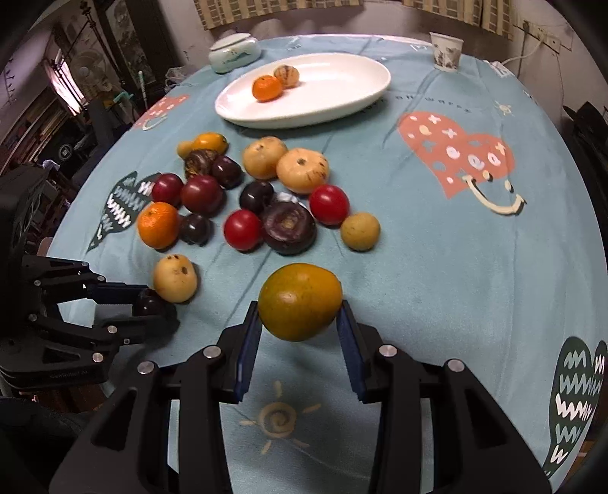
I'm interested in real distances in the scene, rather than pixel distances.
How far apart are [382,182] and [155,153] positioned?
34.1 centimetres

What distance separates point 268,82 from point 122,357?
14.98 inches

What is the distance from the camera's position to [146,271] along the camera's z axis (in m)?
0.195

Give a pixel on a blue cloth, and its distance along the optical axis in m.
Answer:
(437,266), 0.153 m

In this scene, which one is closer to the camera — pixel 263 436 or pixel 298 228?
pixel 263 436

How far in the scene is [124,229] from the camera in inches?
9.16

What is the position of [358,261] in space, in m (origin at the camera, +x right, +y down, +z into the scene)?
(0.042, 0.010, 0.167)

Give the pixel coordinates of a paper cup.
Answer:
(445, 51)

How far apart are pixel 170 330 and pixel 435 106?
39.9 centimetres

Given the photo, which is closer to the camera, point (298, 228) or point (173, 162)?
point (298, 228)

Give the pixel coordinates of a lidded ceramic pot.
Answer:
(235, 51)

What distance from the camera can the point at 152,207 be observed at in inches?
7.49

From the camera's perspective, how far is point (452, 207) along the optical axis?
172mm

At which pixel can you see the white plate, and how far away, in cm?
(342, 95), 26.9 cm

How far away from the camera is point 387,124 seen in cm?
23.0

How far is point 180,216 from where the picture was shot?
207mm

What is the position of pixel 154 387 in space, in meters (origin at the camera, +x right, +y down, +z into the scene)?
(-0.047, 0.044, 0.054)

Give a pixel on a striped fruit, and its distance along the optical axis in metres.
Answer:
(287, 75), 0.281 metres

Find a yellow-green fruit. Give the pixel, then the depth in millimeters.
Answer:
(300, 300), 99 millimeters

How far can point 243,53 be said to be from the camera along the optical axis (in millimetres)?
397

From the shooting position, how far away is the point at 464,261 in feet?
0.488

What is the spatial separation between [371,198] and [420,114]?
0.162 metres

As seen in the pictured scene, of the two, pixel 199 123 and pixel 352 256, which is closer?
pixel 352 256
